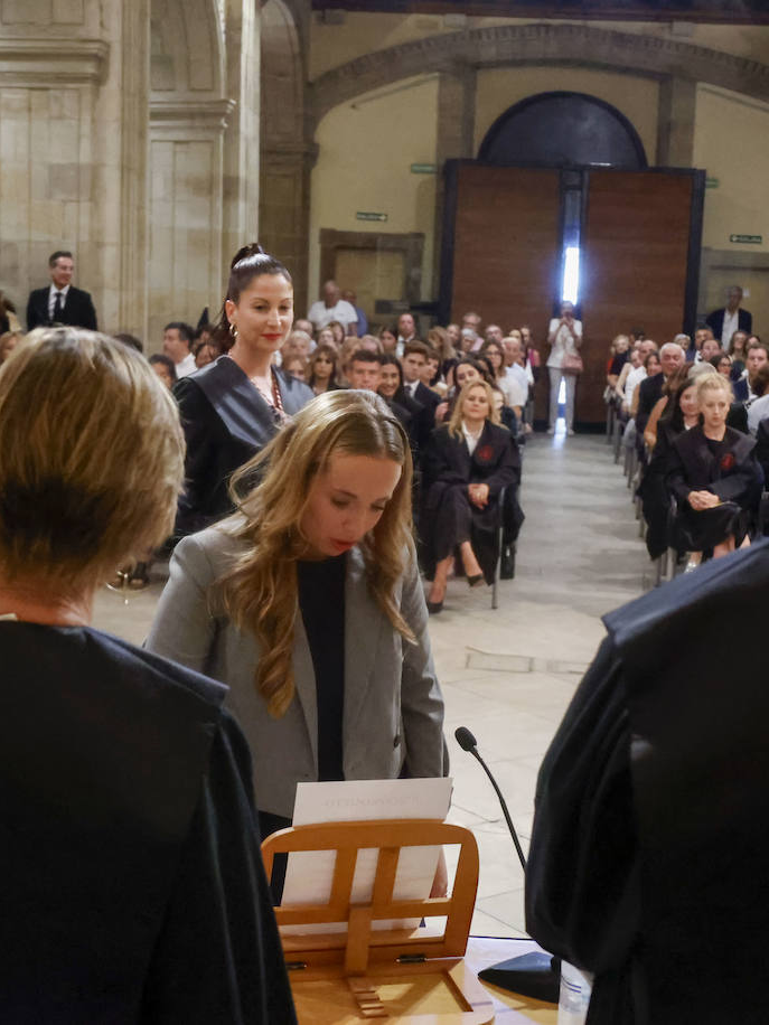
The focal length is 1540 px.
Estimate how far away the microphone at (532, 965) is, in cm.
220.3
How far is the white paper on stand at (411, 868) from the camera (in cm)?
208.8
